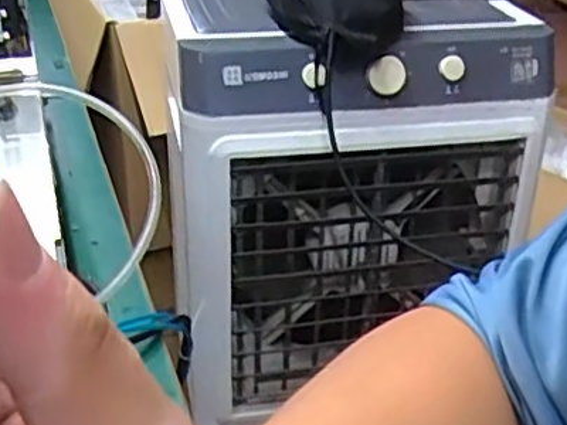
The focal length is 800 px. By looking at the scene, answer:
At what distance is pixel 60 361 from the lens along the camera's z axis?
13.9 cm

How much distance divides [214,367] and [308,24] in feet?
1.31

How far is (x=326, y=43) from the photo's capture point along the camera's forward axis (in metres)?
0.77

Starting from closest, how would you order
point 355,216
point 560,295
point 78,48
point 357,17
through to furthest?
point 560,295, point 357,17, point 355,216, point 78,48

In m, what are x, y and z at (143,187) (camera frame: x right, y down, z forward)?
(-0.157, -0.028, 0.901)

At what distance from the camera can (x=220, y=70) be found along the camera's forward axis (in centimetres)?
78.8

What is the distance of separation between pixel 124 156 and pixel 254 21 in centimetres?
20.3

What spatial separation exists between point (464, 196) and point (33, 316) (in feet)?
2.68

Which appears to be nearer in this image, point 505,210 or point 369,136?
point 369,136

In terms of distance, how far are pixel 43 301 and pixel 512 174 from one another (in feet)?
2.71

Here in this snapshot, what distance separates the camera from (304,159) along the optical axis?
837 mm

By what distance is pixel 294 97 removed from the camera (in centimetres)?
80.4

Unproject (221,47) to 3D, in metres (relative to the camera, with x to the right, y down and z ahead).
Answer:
(-0.062, -0.165, 0.800)

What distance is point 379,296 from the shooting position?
0.95 metres

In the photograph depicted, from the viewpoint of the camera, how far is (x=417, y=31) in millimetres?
836

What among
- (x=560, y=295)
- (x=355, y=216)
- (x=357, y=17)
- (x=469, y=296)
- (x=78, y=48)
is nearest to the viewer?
(x=560, y=295)

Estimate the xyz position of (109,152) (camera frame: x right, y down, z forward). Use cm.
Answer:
(-18.3, -6.3, 84.2)

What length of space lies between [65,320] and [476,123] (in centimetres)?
77.1

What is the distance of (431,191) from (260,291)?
227mm

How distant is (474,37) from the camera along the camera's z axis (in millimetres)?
842

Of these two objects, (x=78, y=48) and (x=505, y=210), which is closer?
(x=505, y=210)

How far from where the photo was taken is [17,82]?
2.105ft

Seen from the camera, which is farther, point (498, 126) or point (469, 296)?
point (498, 126)
